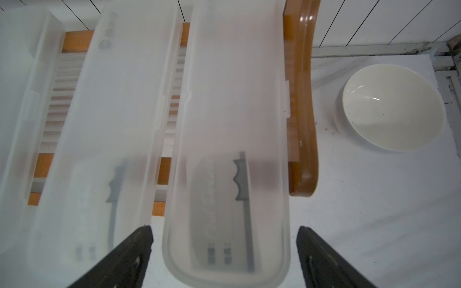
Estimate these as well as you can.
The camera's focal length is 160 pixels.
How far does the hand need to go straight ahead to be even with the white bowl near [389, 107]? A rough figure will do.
0.19 meters
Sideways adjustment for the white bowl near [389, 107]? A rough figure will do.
Right: 0.25 meters
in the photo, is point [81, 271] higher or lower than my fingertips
Lower
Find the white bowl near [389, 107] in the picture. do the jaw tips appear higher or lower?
Lower
